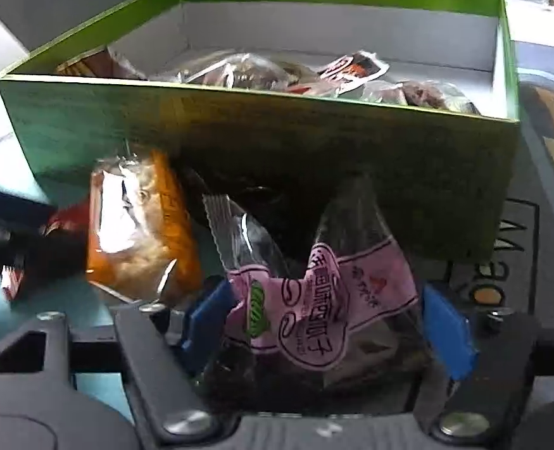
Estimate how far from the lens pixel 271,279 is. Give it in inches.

Roughly 5 in from the viewpoint.

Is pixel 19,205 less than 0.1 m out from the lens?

No

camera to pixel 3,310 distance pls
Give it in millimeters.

It's about 190 mm away.

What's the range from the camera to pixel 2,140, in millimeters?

Depth: 323 mm.

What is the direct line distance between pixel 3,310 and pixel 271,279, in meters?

Straight line: 0.14 m.

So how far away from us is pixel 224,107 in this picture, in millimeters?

About 180 mm from the camera.

